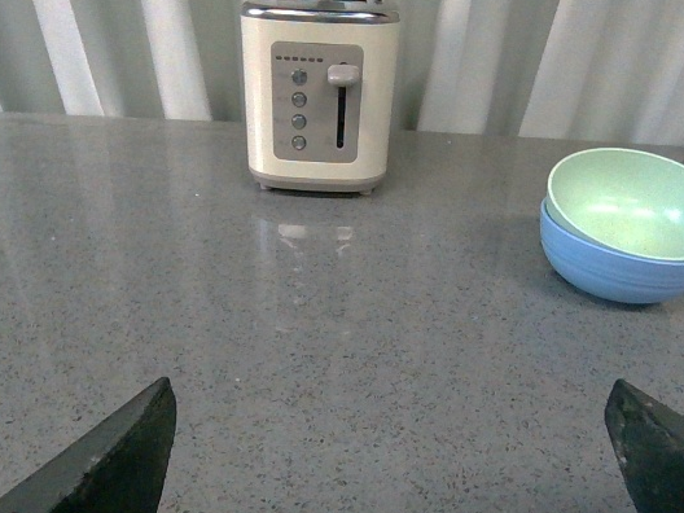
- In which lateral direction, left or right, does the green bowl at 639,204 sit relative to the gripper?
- I'd say right.
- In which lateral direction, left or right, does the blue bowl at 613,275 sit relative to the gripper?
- I'd say right.
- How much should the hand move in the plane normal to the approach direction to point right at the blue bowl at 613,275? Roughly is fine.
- You'd move 19 cm to the right and 10 cm down.
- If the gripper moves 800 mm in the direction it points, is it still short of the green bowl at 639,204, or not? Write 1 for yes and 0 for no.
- 0
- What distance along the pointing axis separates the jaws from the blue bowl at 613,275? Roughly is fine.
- About 24 cm along the axis.
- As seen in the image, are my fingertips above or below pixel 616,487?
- In the image, the fingertips are above pixel 616,487.
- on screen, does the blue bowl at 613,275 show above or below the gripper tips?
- The blue bowl at 613,275 appears above the gripper tips in the frame.
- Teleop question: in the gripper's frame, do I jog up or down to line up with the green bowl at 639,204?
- The gripper should go down.
